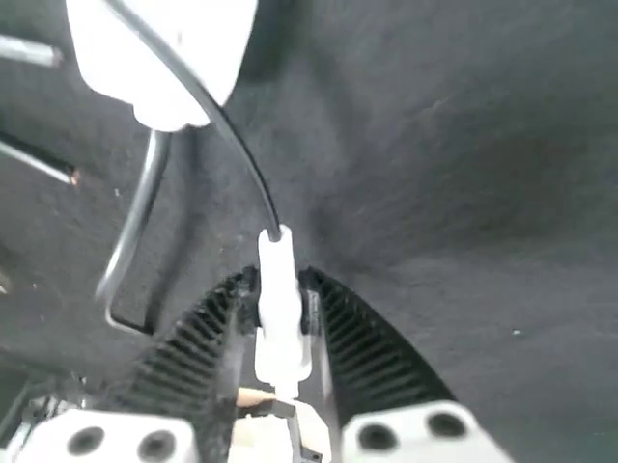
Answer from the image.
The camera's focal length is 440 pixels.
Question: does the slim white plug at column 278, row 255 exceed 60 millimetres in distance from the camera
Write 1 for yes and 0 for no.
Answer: 1

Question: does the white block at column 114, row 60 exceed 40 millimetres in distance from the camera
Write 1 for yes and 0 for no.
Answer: 1

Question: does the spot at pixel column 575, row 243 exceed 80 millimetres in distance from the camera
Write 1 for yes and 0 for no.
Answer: 1

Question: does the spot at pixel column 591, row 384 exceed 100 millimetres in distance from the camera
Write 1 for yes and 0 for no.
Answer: 1

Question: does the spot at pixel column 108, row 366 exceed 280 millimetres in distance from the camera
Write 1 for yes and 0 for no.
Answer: 0

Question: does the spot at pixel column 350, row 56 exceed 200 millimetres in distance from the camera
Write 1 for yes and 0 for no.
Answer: 0

